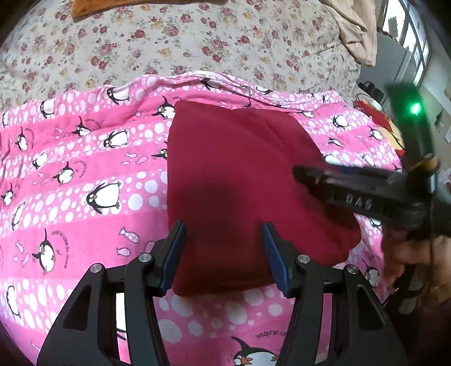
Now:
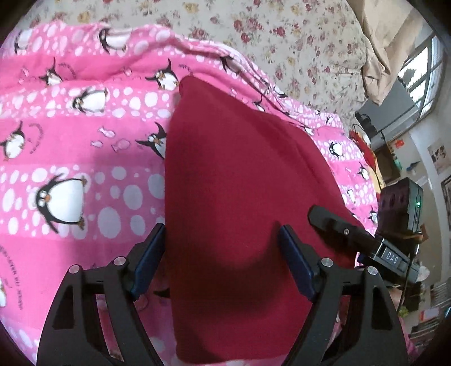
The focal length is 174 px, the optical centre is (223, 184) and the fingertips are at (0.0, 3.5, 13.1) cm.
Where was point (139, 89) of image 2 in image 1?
[149, 124]
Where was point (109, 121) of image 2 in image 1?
[132, 148]
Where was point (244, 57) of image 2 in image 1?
[219, 74]
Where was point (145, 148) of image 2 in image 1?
[158, 158]
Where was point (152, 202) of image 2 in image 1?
[164, 186]
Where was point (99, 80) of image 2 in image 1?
[118, 125]
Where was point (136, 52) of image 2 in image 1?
[137, 98]
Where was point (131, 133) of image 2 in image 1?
[148, 152]
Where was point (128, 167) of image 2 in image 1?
[147, 171]
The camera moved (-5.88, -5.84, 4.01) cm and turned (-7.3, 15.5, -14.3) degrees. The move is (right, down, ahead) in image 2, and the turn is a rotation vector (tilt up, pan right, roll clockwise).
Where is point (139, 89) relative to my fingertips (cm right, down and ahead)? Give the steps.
Same point in image 1: (149, 124)
Lens distortion: too large to triangulate
Depth by eye ≈ 19.2 cm
Right of the camera ≈ -11.4 cm
Down from the camera ≈ -12.9 cm
Offset = (right, down, depth) − fingertips = (-11.4, -12.9, 19.2) − (0.0, 3.5, 13.1) = (-11.4, -16.4, 6.1) cm
Would closing now pinch that exact spot? no
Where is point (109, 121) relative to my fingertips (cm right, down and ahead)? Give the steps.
Same point in image 1: (132, 148)
Lens distortion: noticeable, but triangulation still works here
With the camera's turn undone = (132, 148) rotated by (7.3, -15.5, 14.3) degrees = (73, 80)
Shift in y = 80 − 121 = -41 px
Pixels from centre = 80 − 184 = -104 px
Depth = (focal length × move down − pixels from centre × move ahead) ÷ shift = (174 × (-5.84) − (-104) × 4.01) ÷ (-41) = (-1016.16 − (-417.04)) ÷ (-41) = -599.12 ÷ (-41) = 14.6 cm
Right of the camera ≈ -11.9 cm
Down from the camera ≈ -6.7 cm
Offset = (right, down, depth) − fingertips = (-11.9, -6.7, 14.6) − (0.0, 3.5, 13.1) = (-11.9, -10.2, 1.5) cm
Would closing now pinch that exact spot? no
